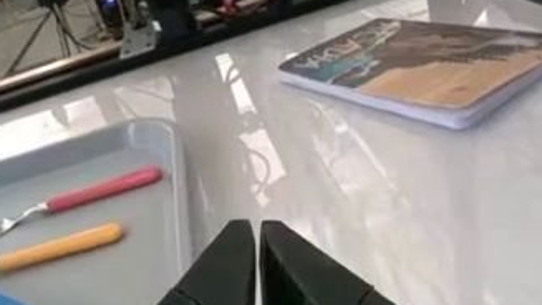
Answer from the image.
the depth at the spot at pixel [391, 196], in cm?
34.3 cm

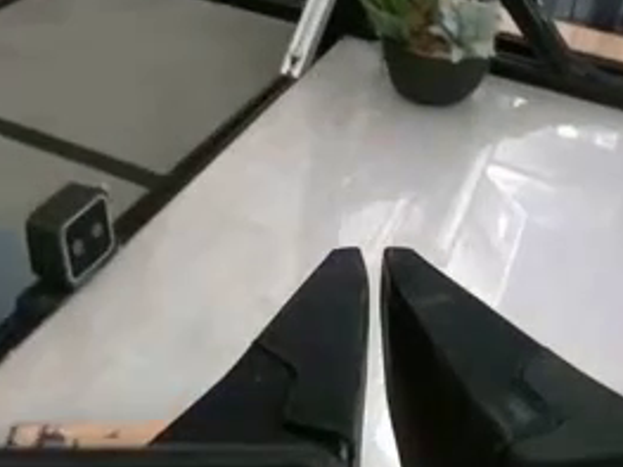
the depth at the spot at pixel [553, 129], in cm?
66.6 cm

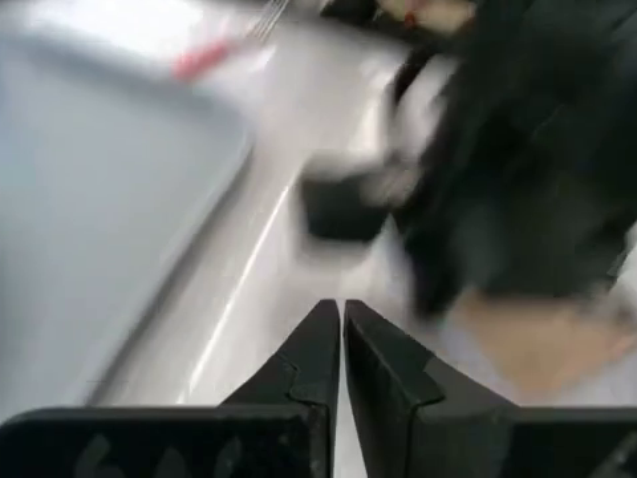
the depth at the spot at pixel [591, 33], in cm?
12.1 cm

